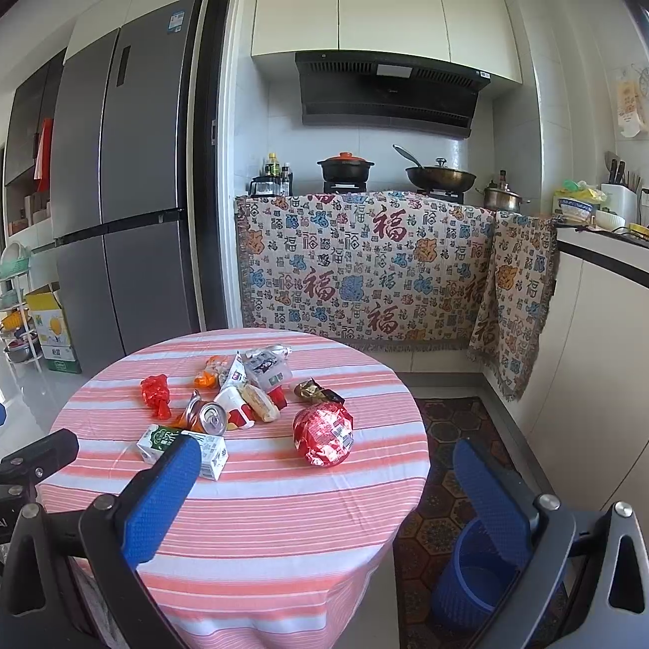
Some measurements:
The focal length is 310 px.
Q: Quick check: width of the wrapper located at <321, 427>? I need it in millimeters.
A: I'd say 78 mm.
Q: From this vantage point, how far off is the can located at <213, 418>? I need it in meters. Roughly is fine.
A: Somewhere near 0.41 m.
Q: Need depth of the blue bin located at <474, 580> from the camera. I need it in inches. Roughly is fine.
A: Maybe 19 in.
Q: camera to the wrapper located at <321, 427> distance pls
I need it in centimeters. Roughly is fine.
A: 38 cm from the camera.
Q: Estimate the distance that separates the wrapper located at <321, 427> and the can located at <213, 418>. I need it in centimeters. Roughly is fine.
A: Around 16 cm.
